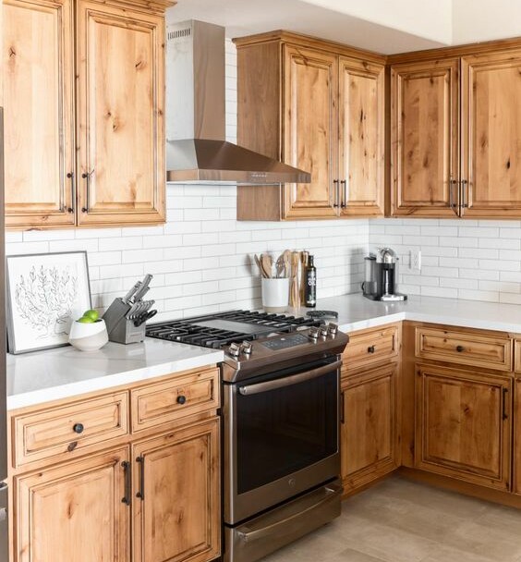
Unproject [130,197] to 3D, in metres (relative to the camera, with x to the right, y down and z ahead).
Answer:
(-0.54, -0.35, 3.29)

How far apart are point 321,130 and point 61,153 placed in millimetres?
1676

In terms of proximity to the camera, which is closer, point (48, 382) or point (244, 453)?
point (48, 382)

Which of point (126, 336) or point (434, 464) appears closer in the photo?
point (126, 336)

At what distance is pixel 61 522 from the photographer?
274cm

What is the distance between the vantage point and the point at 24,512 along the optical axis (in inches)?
103

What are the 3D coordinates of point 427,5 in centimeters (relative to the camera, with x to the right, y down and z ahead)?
(89, -147, 425)

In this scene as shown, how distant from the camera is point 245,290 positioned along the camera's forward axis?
4.39 metres

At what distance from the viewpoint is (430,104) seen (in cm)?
458

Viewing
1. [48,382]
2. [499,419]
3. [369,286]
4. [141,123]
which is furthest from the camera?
[369,286]

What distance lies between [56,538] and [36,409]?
0.48m

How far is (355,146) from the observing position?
4.53 meters

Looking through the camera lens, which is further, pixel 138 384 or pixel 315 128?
pixel 315 128

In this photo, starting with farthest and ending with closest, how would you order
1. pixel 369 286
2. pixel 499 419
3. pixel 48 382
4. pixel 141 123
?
pixel 369 286, pixel 499 419, pixel 141 123, pixel 48 382

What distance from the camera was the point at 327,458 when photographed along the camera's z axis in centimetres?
381

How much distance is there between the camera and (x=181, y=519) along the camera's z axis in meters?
3.18

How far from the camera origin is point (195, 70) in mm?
3713

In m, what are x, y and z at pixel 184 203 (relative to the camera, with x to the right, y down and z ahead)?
(-0.38, -0.39, 4.00)

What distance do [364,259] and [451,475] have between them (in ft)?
4.72

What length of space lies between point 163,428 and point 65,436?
461 millimetres

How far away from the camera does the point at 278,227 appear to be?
457 cm

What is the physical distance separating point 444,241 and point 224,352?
2165 millimetres

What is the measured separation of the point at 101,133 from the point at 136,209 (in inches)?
13.8
